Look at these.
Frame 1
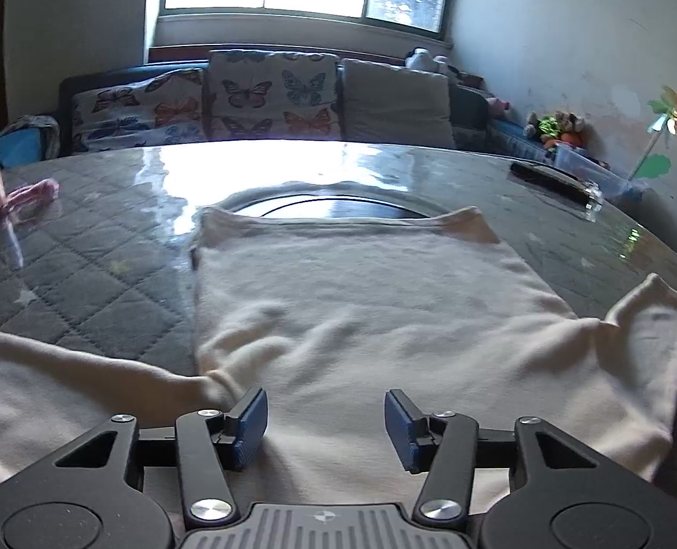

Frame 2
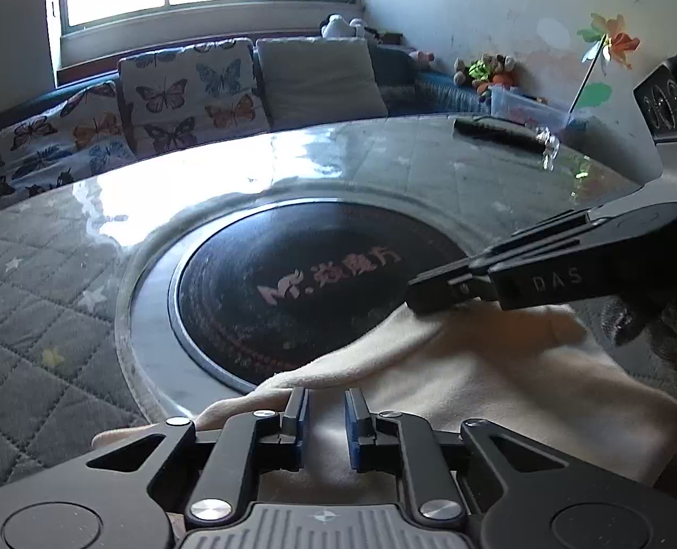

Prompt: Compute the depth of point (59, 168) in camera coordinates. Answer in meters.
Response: That's 1.196 m.

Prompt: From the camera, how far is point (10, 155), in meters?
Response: 1.143 m or so.

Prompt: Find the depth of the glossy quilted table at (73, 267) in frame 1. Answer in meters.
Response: Looks like 0.262 m.

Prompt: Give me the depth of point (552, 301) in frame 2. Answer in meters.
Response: It's roughly 0.129 m from the lens.

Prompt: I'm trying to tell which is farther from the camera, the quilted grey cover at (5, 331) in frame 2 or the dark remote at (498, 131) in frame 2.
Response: Farther: the dark remote

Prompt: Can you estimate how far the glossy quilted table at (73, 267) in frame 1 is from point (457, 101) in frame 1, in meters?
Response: It comes to 2.225 m.

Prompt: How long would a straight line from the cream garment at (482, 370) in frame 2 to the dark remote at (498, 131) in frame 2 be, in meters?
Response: About 0.566 m apart.

